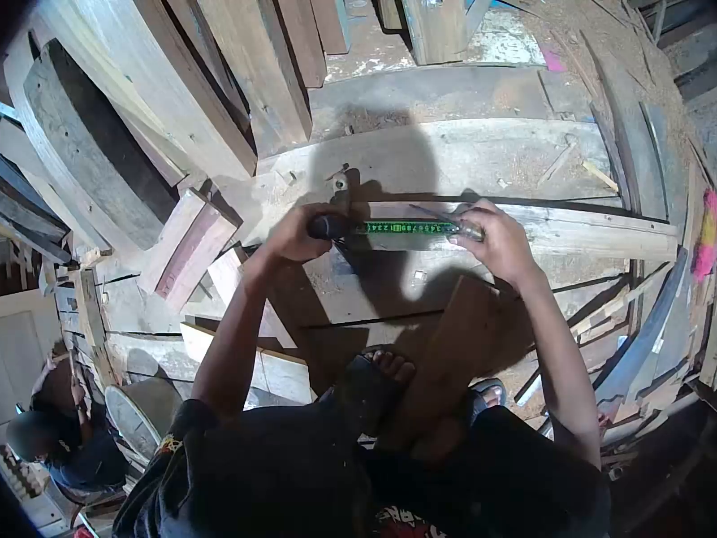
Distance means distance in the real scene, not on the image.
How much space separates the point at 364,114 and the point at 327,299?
1.254 feet

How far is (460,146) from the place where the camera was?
1.533 ft

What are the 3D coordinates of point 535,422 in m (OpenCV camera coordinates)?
(0.430, 0.381, 0.498)

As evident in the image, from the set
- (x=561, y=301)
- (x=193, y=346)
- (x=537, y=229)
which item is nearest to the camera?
(x=537, y=229)

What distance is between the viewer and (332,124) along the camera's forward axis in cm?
50.3

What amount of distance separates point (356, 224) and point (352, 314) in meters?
0.19

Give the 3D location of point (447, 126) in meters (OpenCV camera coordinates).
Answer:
(0.170, -0.278, 0.464)

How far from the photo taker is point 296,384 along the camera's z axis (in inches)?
19.57

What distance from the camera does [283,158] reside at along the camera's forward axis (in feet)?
1.73

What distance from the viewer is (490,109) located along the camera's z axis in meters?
0.44

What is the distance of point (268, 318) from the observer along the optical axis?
0.51 meters

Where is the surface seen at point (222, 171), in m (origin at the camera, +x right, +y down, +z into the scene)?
(-0.274, -0.193, 0.480)

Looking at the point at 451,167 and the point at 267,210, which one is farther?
the point at 267,210

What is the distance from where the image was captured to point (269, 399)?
62.4cm

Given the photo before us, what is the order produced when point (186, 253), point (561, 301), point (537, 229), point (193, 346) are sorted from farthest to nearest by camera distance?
point (193, 346)
point (186, 253)
point (561, 301)
point (537, 229)

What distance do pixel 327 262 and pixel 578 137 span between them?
614mm

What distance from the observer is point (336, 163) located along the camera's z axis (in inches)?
20.19

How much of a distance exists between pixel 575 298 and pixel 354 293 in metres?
0.49

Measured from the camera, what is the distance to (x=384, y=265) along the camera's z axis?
533 millimetres

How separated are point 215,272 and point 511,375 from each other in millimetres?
692

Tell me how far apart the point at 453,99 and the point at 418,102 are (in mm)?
74

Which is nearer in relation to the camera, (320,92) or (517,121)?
(517,121)
